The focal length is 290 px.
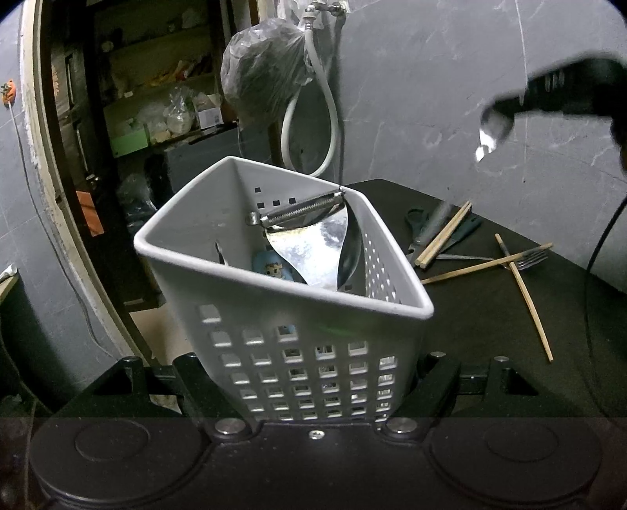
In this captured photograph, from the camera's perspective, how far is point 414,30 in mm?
403

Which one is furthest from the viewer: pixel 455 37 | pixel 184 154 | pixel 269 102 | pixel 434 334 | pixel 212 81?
pixel 212 81

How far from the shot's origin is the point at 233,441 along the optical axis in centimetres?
5.6

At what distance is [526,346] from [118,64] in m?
2.280

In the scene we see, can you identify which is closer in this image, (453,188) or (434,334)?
(434,334)

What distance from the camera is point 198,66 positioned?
1.465 metres

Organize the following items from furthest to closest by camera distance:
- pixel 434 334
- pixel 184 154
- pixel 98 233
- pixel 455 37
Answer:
1. pixel 98 233
2. pixel 184 154
3. pixel 455 37
4. pixel 434 334

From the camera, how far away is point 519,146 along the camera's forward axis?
0.345m

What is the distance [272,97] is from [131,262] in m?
1.295

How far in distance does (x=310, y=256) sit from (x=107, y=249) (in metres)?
1.655

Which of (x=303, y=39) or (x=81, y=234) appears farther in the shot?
(x=81, y=234)

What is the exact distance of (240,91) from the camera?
22.78 inches

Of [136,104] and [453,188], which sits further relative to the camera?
[136,104]

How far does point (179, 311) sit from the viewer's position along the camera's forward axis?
0.079 m

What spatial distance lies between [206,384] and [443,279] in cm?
30.7

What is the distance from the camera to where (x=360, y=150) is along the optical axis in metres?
0.742

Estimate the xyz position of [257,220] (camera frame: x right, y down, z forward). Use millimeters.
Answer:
(-37, -32, 175)

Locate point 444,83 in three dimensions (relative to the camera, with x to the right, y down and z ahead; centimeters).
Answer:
(22.9, -34.2, 41.8)

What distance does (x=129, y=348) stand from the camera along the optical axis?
0.861 metres

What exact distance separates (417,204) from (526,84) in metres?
0.312

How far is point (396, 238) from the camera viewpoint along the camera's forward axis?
1.391 feet

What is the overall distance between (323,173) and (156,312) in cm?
126.6

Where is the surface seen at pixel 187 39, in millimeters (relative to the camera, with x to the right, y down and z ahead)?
(-849, -1522, 1328)
